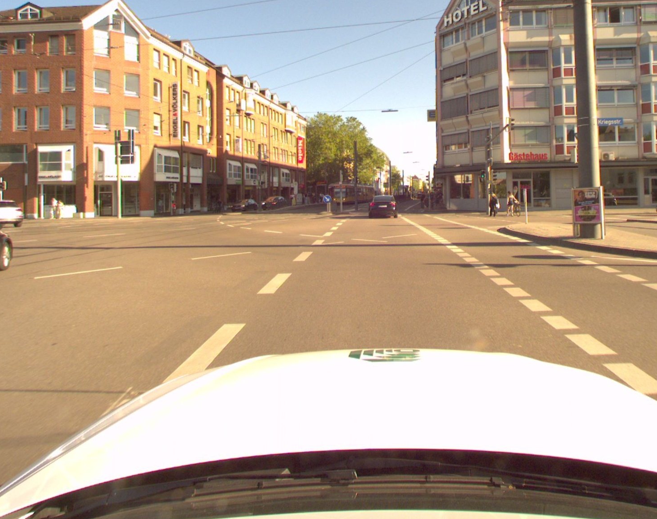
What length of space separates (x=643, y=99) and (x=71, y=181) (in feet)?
167

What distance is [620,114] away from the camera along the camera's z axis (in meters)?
30.0

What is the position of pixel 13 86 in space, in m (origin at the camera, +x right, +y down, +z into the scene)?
(-27.31, -15.07, 39.52)

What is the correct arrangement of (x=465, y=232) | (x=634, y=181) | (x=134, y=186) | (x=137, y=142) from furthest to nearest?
(x=134, y=186) → (x=137, y=142) → (x=634, y=181) → (x=465, y=232)

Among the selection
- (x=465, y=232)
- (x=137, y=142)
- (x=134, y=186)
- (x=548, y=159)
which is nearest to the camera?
(x=465, y=232)

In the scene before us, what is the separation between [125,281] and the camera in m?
8.50

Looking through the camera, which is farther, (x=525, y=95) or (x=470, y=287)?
(x=525, y=95)

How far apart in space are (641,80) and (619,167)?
7129 millimetres

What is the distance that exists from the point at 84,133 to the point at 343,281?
1558 inches

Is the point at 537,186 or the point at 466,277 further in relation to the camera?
the point at 537,186

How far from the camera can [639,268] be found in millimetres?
7237

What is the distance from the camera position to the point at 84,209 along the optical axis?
39.8 m

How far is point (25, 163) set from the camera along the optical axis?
131 feet

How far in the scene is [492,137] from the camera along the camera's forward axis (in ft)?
106

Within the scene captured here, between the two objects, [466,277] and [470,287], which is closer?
[470,287]

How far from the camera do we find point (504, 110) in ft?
102

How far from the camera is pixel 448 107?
117 feet

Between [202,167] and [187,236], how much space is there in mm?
35082

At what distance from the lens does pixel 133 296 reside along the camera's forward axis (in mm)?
7166

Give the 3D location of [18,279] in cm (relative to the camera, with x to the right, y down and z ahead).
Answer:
(-596, 29, 945)

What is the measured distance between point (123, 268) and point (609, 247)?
10.5 m

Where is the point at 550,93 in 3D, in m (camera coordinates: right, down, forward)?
(17.30, -12.57, 30.55)

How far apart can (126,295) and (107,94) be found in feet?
129
